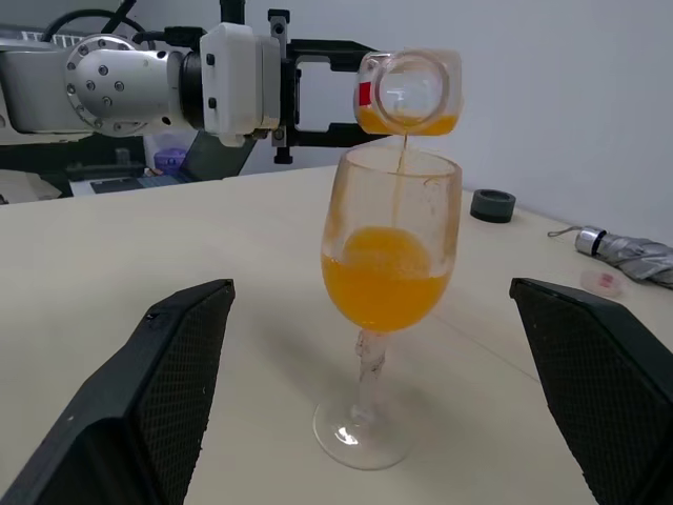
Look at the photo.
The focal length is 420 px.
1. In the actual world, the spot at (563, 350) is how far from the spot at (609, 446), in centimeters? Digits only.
1.9
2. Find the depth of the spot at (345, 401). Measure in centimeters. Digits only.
28.9
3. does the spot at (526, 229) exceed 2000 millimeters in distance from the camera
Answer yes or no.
No.
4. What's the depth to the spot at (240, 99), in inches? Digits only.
8.7
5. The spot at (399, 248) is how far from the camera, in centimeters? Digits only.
19.4
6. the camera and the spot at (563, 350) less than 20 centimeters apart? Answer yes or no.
Yes.
